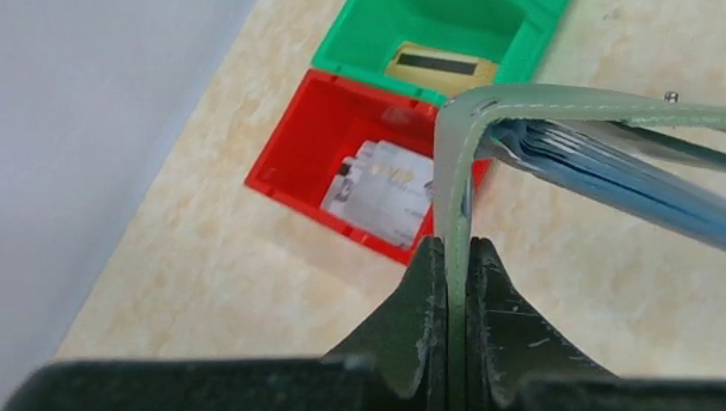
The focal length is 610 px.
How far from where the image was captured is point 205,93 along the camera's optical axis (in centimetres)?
74.5

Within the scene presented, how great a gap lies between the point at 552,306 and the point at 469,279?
35.8 cm

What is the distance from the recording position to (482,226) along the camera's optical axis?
497 mm

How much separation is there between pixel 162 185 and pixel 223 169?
0.09 metres

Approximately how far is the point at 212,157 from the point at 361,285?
0.26m

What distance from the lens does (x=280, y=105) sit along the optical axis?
2.199ft

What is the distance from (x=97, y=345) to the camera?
690 millimetres

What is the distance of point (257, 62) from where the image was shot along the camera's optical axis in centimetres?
71.5

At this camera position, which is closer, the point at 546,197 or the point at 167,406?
the point at 167,406

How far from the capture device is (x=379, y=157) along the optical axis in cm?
54.5

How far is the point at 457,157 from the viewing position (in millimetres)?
104

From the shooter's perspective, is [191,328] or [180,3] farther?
[180,3]

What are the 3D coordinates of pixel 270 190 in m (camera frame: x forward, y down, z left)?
(0.522, -0.013, 0.074)

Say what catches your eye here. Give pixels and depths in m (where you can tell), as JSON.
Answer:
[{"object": "card holder", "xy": [656, 121]}, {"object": "red bin", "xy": [291, 170], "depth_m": 0.558}]

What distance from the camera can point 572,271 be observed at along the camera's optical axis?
0.44 metres

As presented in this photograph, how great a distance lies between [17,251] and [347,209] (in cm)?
35.7

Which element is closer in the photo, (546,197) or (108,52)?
(546,197)

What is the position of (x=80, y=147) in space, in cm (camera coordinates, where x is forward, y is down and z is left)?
(68.5, -6.2, 29.1)
